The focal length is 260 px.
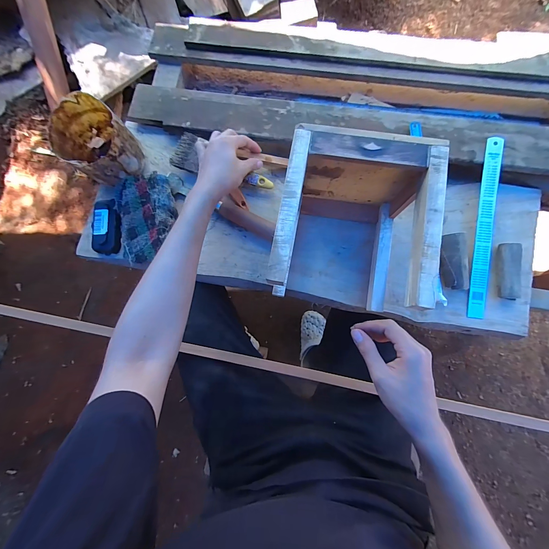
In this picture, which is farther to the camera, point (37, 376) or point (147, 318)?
point (37, 376)

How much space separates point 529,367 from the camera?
3.457 ft

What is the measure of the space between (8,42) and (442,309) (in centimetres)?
206.5

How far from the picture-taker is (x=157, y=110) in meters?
0.53

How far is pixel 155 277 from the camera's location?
344mm

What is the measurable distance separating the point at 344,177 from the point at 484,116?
35.4cm

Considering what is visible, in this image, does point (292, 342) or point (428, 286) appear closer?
point (428, 286)

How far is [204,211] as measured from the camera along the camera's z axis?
388mm

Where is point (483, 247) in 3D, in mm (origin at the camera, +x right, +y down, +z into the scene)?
(375, -48, 469)

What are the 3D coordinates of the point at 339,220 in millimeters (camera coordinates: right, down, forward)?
(125, -103, 500)

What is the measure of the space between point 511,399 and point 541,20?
1.81 meters

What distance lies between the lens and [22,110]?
1.29 m

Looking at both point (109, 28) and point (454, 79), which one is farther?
point (109, 28)

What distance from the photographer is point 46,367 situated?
114.0 cm

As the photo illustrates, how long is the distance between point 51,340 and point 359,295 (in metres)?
1.34

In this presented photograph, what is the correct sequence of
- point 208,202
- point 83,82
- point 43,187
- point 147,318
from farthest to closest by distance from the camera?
1. point 43,187
2. point 83,82
3. point 208,202
4. point 147,318

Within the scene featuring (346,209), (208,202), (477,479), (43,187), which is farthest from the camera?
(43,187)

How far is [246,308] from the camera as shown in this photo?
1104 mm

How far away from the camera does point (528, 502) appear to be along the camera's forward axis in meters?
0.95

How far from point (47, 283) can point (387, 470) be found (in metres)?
1.55

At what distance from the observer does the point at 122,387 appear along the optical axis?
28.6 centimetres

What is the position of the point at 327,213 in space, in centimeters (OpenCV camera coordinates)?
(10.2, -11.7, 49.9)

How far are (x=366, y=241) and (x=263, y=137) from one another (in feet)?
0.92
